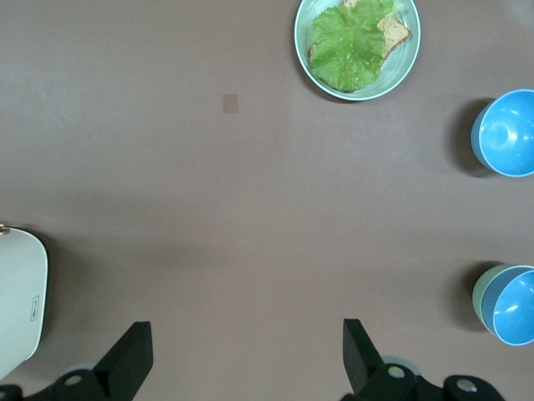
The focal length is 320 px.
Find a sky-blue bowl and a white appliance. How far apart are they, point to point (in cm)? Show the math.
Sky-blue bowl: at (503, 127), depth ~ 53.6 cm
White appliance: at (22, 254), depth ~ 48.9 cm
Gap across the image ~ 79.5 cm
Depth gap = 53.6 - 48.9 = 4.7 cm
Distance = sqrt(gap across the image**2 + depth gap**2) = sqrt(79.5**2 + 4.7**2) = 79.6 cm
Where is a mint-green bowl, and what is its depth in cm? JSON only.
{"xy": [397, 66], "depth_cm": 52.1}
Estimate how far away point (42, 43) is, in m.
0.499
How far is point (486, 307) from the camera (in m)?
0.525
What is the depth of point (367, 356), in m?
0.116
